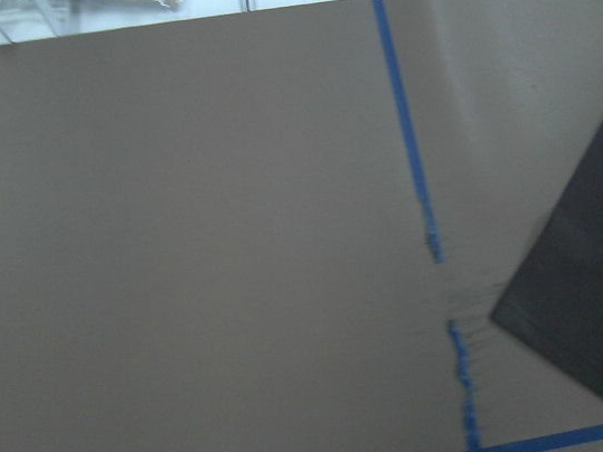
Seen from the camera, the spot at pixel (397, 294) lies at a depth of thirty-nine centimetres.
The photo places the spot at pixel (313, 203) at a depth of forty centimetres.
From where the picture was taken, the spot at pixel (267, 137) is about forty-one centimetres away.
